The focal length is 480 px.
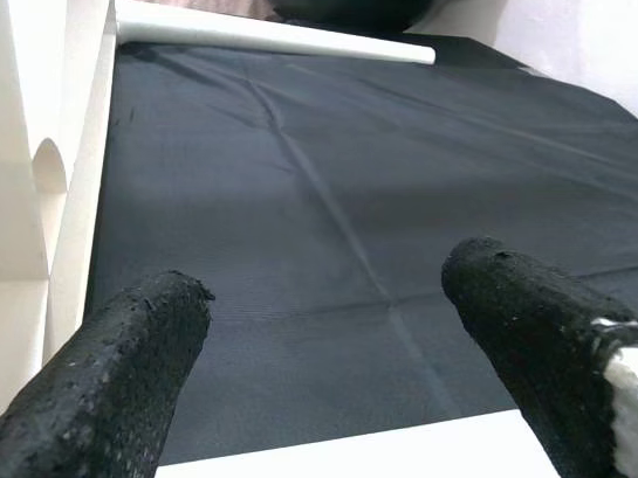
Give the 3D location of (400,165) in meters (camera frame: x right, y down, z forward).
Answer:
(0.061, -0.055, 0.354)

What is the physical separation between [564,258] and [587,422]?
0.786 ft

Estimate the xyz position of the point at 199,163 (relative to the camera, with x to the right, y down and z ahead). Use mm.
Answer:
(-81, -52, 322)

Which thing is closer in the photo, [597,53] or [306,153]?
[306,153]

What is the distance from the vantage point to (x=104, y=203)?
26.7 cm

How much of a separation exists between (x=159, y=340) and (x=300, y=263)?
17.3cm

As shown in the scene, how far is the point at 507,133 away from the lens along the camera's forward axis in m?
0.428

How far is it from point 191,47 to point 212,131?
21.0 centimetres

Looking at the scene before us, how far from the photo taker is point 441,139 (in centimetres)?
39.9

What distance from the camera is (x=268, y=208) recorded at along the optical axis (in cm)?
28.7

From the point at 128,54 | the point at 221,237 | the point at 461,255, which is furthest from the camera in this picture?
the point at 128,54

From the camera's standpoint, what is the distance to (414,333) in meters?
0.217

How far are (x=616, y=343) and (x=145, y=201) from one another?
0.849 feet

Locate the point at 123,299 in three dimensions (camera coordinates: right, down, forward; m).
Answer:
(-0.032, 0.010, 0.078)

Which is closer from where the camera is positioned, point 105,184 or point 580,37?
point 105,184

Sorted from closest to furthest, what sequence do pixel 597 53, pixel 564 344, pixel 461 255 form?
pixel 564 344
pixel 461 255
pixel 597 53

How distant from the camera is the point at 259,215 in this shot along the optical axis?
11.05 inches

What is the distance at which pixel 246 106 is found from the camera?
412mm

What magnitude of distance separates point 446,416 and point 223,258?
0.426ft

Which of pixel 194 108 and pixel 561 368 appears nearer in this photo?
pixel 561 368

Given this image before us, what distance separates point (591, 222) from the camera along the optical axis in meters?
0.318

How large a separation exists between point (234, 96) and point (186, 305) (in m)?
0.367

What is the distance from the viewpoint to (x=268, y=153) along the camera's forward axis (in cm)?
34.5
